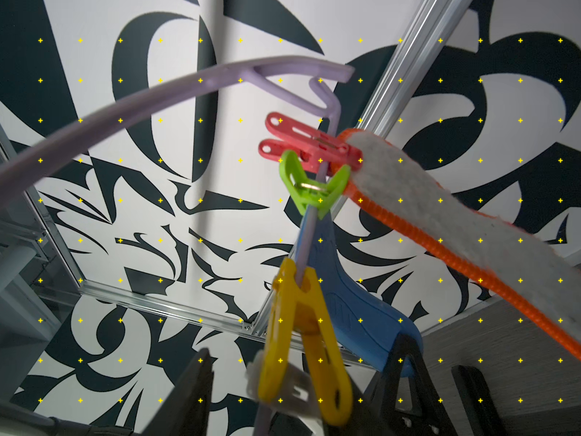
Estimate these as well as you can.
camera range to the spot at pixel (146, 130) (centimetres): 33.8
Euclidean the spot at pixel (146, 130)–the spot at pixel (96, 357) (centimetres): 59.1
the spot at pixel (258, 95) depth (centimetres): 30.1
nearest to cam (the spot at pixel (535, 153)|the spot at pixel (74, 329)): spot at pixel (535, 153)
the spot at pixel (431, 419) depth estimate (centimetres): 21.2
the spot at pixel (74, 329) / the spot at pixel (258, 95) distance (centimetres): 74.2
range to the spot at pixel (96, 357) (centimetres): 58.2
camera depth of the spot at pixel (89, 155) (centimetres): 37.1
